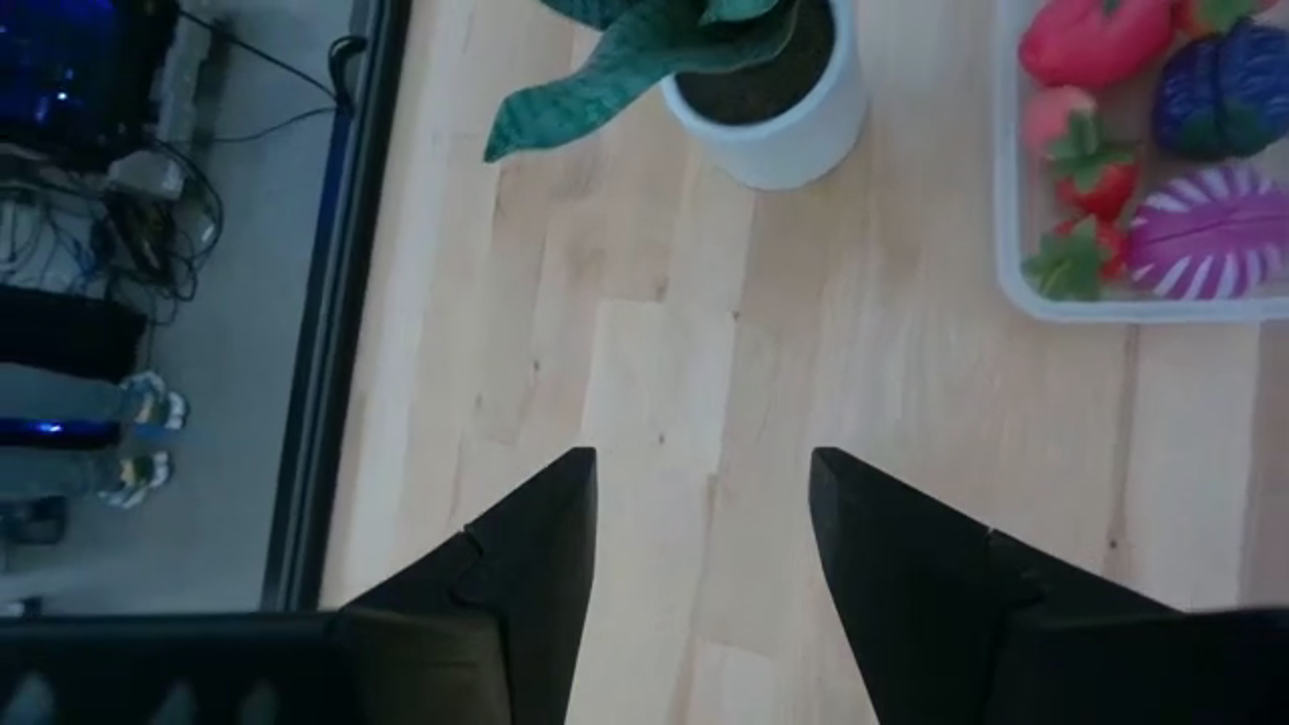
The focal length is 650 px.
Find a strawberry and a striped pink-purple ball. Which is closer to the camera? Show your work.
Strawberry: at (1080, 260), depth ≈ 28.8 cm
Striped pink-purple ball: at (1211, 224), depth ≈ 25.6 cm
Comparison: 25.6 < 28.8
Answer: striped pink-purple ball
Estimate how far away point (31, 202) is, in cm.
210.7
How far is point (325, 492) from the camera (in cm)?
49.5
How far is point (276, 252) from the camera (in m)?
1.88
